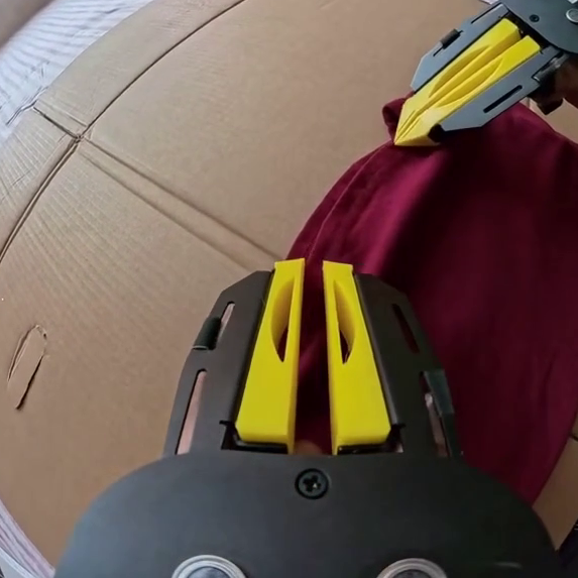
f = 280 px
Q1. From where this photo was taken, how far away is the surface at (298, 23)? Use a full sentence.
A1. The surface at (298, 23) has a depth from the camera of 47.8 cm.

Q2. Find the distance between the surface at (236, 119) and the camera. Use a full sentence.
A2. The camera is separated from the surface at (236, 119) by 41.8 cm.

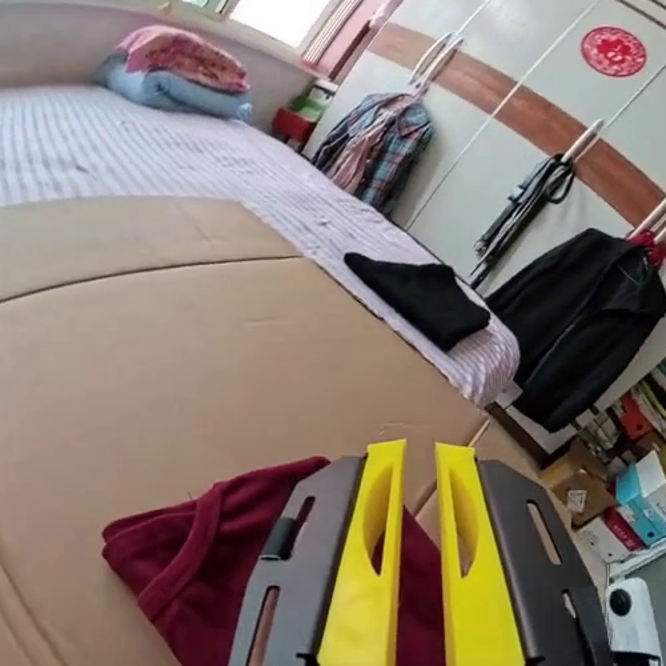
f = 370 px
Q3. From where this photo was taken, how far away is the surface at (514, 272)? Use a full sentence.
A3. The surface at (514, 272) has a depth from the camera of 289.6 cm.

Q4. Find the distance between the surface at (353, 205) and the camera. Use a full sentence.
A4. The camera is separated from the surface at (353, 205) by 222.7 cm.

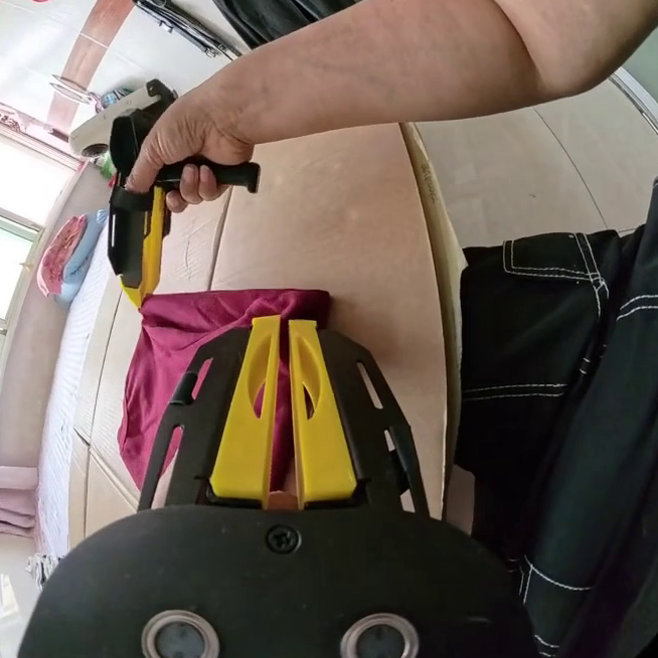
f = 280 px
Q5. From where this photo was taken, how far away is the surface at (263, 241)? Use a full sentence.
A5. The surface at (263, 241) has a depth from the camera of 46.9 cm.

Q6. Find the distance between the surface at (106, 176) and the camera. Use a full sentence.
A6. The camera is separated from the surface at (106, 176) by 305.9 cm.

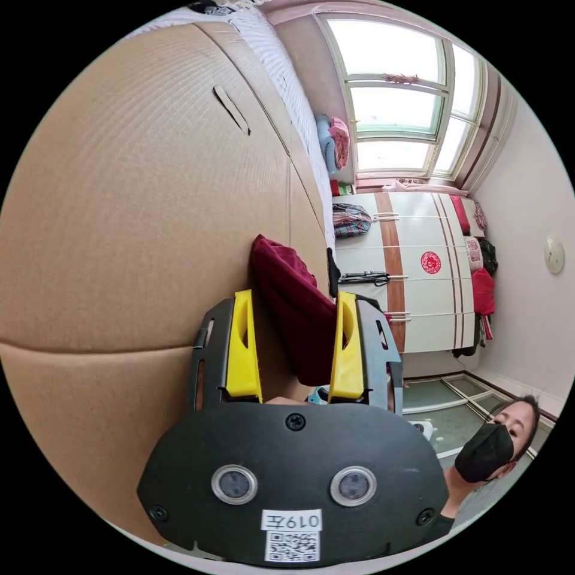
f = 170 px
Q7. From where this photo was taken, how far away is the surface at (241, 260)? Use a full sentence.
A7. The surface at (241, 260) has a depth from the camera of 36.3 cm.

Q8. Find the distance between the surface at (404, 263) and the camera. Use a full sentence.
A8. The camera is separated from the surface at (404, 263) by 327.8 cm.

